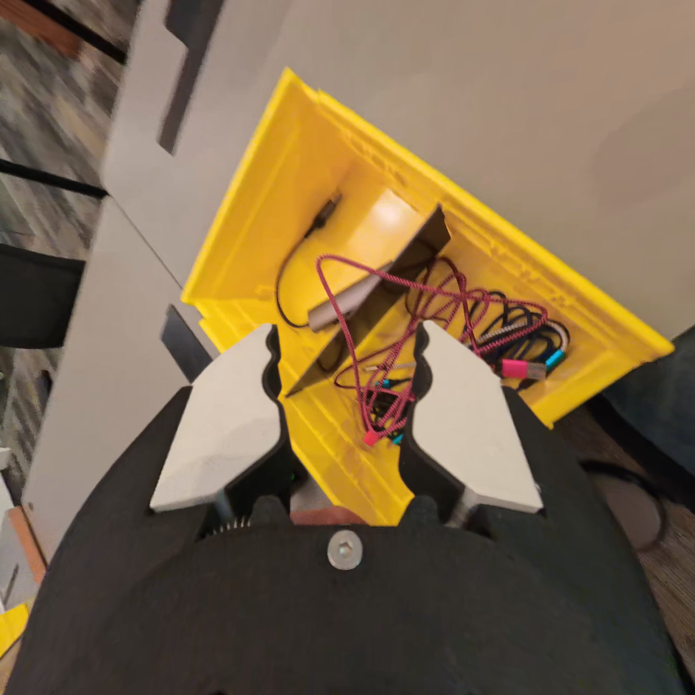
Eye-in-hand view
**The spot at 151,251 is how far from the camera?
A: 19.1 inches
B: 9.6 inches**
A

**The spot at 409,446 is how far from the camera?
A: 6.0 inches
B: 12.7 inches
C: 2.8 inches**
C

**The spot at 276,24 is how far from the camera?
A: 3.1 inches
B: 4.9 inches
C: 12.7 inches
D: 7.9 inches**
C

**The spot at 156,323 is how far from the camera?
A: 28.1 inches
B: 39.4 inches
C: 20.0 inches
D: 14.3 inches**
C

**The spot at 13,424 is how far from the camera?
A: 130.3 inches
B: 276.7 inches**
A

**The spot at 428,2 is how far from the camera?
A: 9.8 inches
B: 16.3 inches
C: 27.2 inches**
A

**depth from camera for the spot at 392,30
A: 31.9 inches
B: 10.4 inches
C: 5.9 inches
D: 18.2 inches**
B

